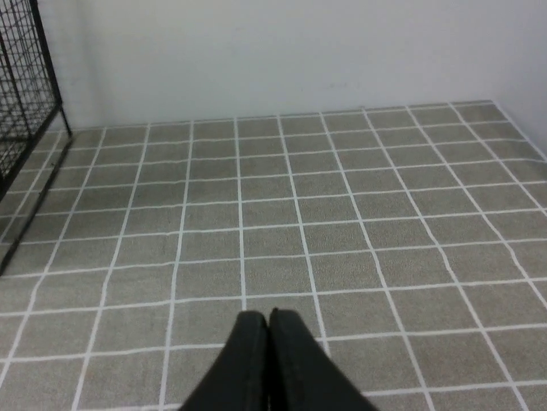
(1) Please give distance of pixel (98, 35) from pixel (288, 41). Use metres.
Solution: 0.193
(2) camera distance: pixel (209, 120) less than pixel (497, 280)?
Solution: no
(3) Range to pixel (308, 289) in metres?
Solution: 0.365
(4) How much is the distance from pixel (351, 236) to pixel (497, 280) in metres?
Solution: 0.108
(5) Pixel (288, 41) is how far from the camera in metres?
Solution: 0.543
